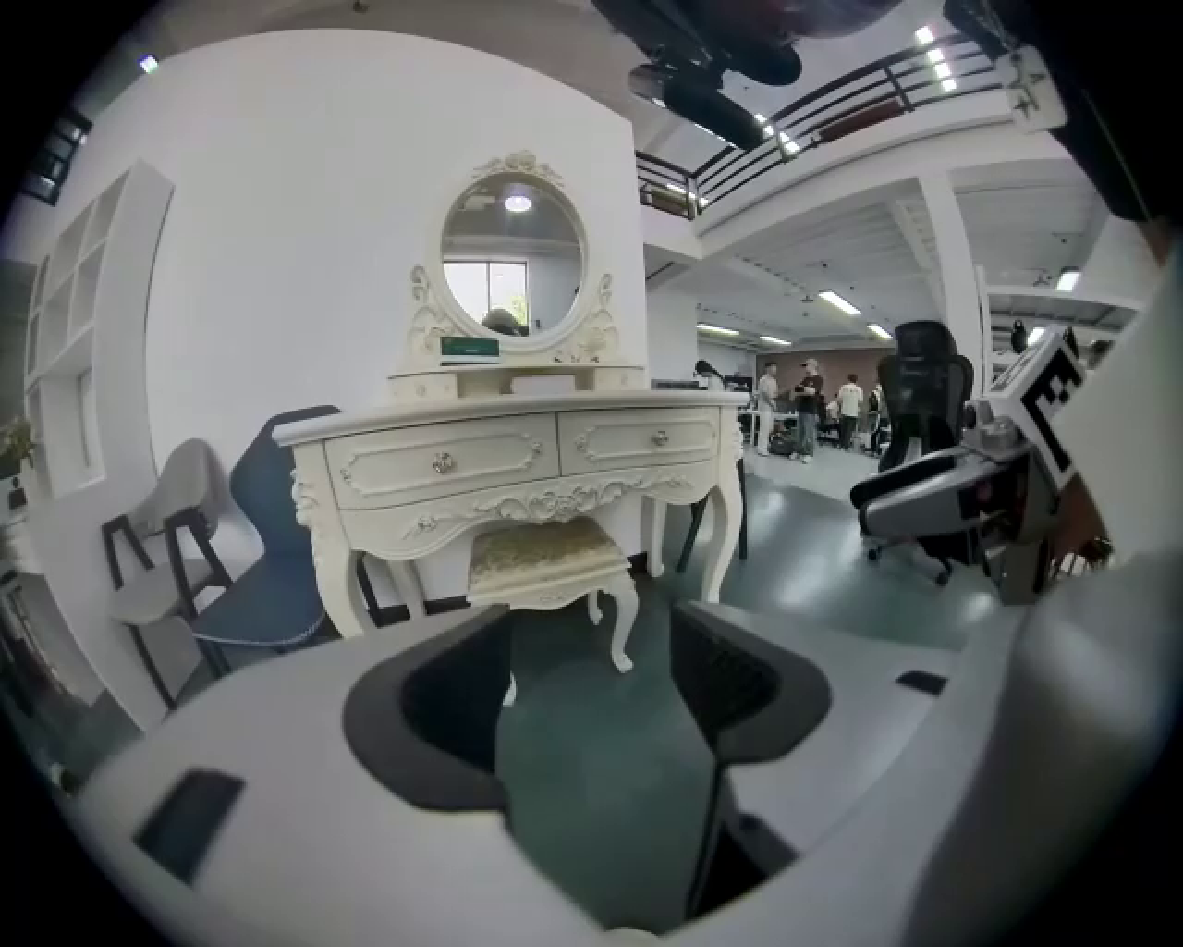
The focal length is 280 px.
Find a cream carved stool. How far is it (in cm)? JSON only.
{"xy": [551, 563], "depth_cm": 53.1}
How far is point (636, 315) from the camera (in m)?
0.819
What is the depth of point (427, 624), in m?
0.067
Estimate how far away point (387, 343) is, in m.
0.564
